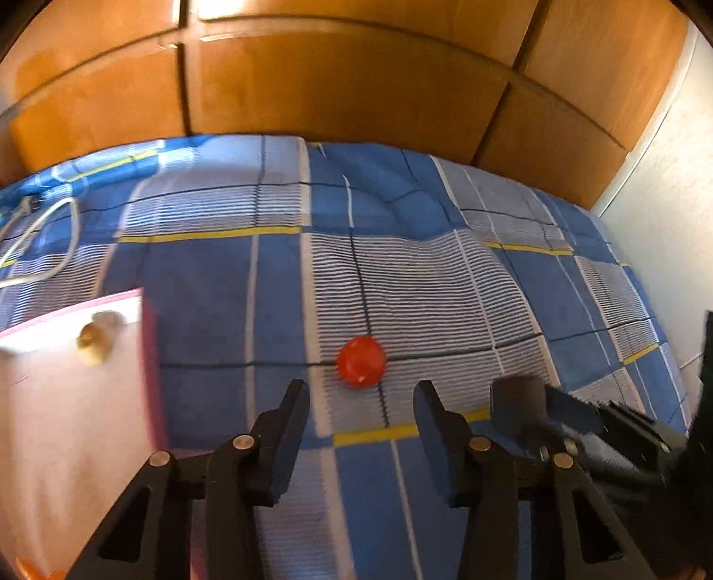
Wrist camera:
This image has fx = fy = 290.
camera to the small red round fruit at pixel (361, 367) distance pls
I need it in cm. Tell me briefly.
15.5 centimetres from the camera.

When you look at this picture and think about how far things are from the camera, which would you say is nearer, pixel (537, 360) or pixel (411, 71)? Answer in a sentence.
That's pixel (537, 360).

What's the depth of pixel (388, 328) in this frame? I need it in cm. Answer in a sentence.
The camera is 19.2 centimetres from pixel (388, 328).

